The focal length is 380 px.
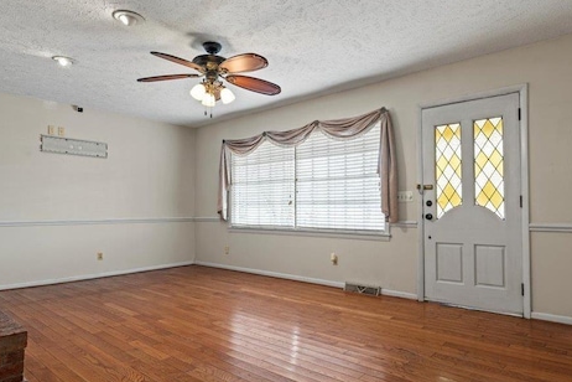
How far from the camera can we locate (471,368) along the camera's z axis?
7.73ft

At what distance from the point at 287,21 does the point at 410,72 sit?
178cm

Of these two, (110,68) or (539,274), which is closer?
(539,274)

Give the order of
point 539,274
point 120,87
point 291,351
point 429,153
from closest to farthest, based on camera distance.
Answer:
point 291,351
point 539,274
point 429,153
point 120,87

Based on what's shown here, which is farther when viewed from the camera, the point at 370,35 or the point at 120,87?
the point at 120,87

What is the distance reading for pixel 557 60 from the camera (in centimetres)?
328

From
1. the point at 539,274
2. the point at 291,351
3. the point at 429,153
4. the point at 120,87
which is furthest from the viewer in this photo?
the point at 120,87

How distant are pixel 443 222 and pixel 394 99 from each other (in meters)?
1.56

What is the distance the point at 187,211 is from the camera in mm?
7144

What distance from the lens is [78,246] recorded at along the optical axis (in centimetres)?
578

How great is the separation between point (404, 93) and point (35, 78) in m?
4.33

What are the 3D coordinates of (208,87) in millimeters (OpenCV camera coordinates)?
(-695, -940, 3487)

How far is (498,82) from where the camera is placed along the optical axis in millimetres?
3610

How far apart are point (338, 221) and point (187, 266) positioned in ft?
10.9

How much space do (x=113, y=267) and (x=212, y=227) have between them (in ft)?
5.50

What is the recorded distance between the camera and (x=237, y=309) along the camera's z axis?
3.93 metres

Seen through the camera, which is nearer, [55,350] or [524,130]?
[55,350]

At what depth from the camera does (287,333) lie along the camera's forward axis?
3168mm

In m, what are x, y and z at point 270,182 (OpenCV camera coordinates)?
(-0.23, -0.12, 5.94)

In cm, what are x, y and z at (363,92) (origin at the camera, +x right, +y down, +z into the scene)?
(99, -125, 474)

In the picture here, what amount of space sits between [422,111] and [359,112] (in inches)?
33.4

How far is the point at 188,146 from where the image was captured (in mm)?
7196

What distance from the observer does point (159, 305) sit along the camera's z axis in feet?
13.6
